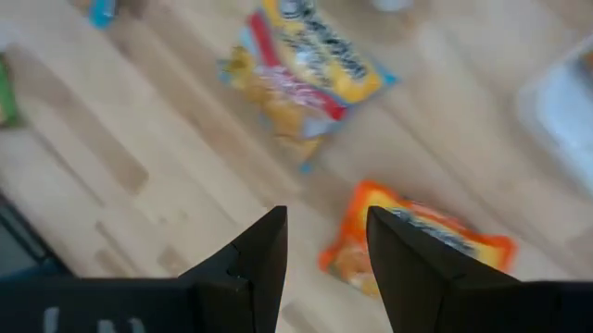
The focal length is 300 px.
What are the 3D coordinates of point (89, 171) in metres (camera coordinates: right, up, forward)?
(-0.282, -0.005, 0.396)

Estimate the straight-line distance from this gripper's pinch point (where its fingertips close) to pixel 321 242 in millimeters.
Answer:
211

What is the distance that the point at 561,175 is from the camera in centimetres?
23.6

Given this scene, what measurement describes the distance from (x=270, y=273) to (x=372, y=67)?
0.21 metres

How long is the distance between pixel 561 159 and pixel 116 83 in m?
0.45

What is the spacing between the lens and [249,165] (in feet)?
1.05

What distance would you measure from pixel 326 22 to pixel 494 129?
0.536ft

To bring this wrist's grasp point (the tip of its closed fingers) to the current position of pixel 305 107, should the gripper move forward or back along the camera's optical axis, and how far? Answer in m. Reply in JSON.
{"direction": "forward", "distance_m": 0.146}

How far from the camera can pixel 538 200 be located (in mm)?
244

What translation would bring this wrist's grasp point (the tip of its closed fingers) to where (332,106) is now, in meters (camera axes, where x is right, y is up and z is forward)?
(0.016, 0.069, 0.140)

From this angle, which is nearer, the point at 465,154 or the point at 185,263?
the point at 465,154

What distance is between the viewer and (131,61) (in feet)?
1.12

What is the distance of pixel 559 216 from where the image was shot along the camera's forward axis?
0.24 m

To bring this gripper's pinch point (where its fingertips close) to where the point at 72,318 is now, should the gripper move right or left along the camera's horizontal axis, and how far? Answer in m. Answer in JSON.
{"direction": "left", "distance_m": 0.037}

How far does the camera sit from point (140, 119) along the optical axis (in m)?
0.35

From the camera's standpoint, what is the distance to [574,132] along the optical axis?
0.23 m

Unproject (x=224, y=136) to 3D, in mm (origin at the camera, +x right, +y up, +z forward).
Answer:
(-82, 34, 323)

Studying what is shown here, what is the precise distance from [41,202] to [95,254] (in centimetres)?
11.8

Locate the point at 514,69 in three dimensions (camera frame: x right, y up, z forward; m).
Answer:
(0.169, 0.077, 0.233)

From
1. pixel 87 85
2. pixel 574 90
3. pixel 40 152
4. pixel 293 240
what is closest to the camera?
pixel 574 90

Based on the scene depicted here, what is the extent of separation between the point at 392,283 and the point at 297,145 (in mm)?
194

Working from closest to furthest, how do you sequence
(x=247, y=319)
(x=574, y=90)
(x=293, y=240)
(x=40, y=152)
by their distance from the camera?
(x=247, y=319) < (x=574, y=90) < (x=293, y=240) < (x=40, y=152)

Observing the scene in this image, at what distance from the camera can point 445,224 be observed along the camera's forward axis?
0.24 metres

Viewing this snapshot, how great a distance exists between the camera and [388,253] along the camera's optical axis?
8.3cm

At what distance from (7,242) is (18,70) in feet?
0.87

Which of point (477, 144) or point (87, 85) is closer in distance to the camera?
point (477, 144)

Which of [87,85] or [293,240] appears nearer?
[293,240]
